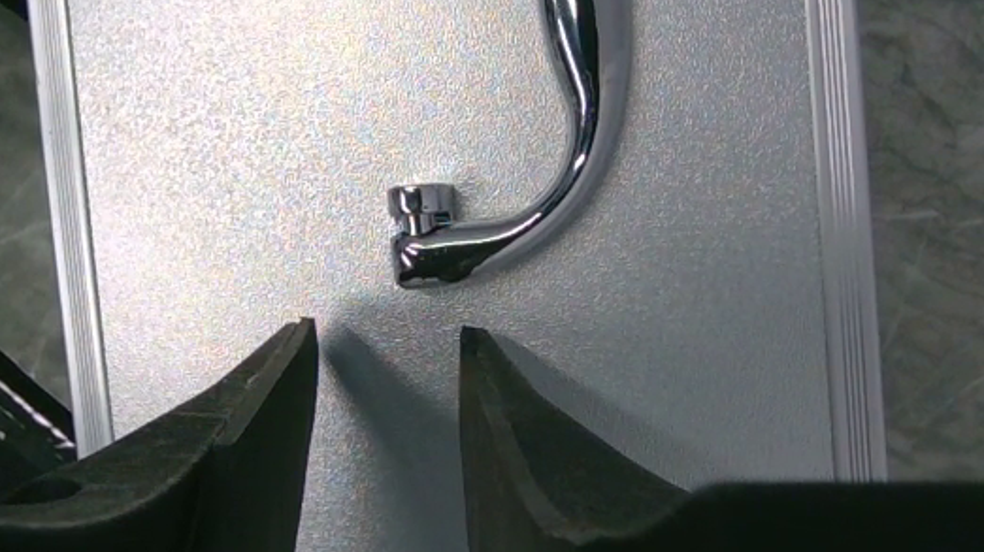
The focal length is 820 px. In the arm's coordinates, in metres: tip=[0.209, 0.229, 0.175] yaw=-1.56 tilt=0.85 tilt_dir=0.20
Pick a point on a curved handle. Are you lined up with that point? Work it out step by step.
Curved handle: pixel (447, 249)
Going straight down, the gripper lands at: (396, 335)
Gap right in the picture ≈ 0.011 m
Gap up in the picture ≈ 0.017 m
Picture right, in the arm's axes = (cos(yaw), sin(yaw)) = (cos(-1.56), sin(-1.56)) = (0.011, -1.000)
Picture up, in the arm's axes = (-sin(yaw), cos(yaw)) = (1.000, 0.011)
Move = gap right × picture right + gap up × picture up = 0.011 × (0.011, -1.000) + 0.017 × (1.000, 0.011) = (0.017, -0.011) m
Goal = tip + move = (0.209, 0.229) + (0.017, -0.011) = (0.226, 0.218) m
Distance to move = √(0.017² + (-0.011)²) = 0.02025 m
Lined up (within 0.02 m)? 0.02025 ≥ 0.02, so no
